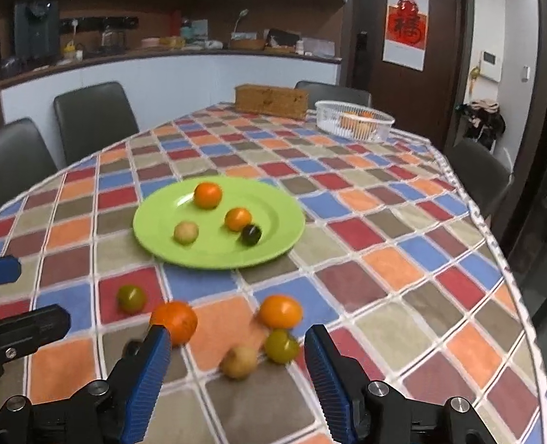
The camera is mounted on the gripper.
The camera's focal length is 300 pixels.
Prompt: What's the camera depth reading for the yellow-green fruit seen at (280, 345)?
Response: Roughly 21.6 centimetres

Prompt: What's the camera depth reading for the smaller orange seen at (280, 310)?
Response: Roughly 24.5 centimetres

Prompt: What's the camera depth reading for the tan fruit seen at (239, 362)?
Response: Roughly 19.9 centimetres

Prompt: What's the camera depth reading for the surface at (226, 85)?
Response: Roughly 198.7 centimetres

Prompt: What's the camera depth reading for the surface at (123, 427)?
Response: Roughly 5.7 centimetres

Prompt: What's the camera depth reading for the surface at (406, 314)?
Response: Roughly 28.4 centimetres

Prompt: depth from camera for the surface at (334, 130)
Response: Roughly 84.2 centimetres

